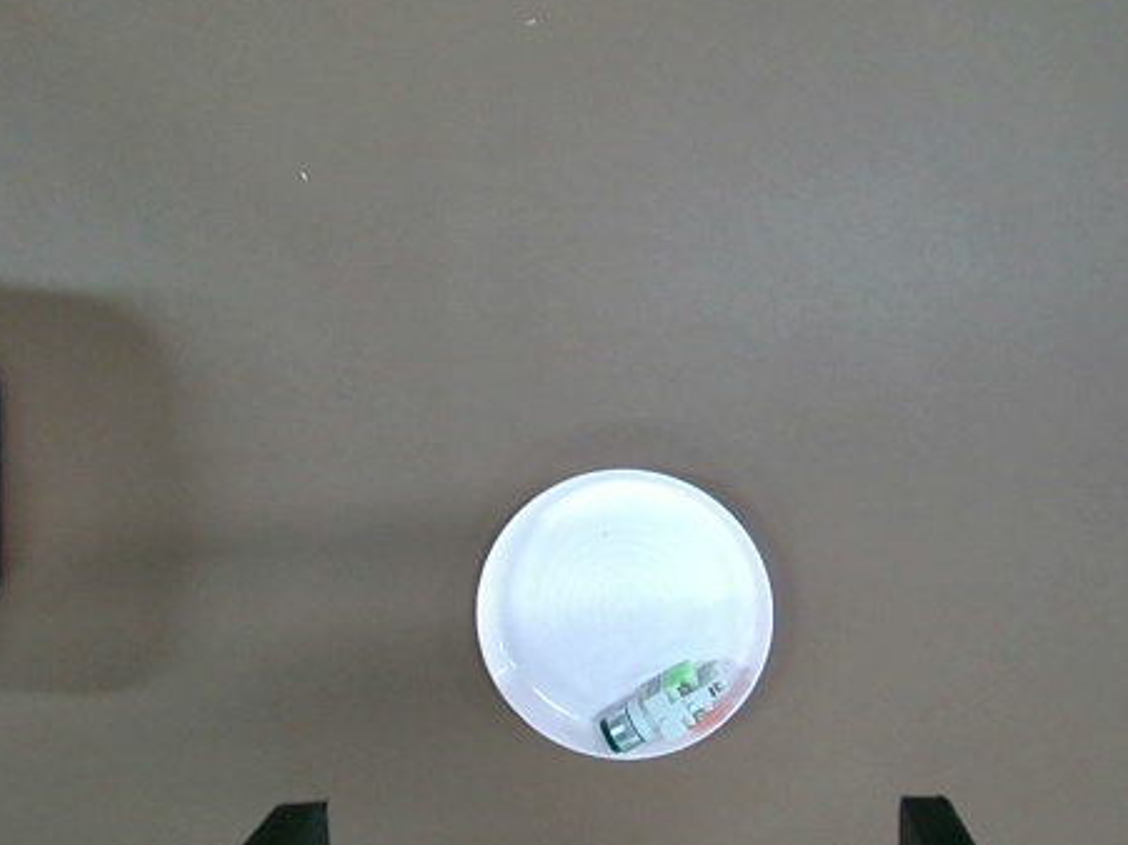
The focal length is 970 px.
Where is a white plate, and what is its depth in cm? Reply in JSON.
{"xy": [619, 576], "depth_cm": 61.1}
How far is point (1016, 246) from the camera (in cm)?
59.0
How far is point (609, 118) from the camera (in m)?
0.583
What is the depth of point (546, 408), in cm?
60.3
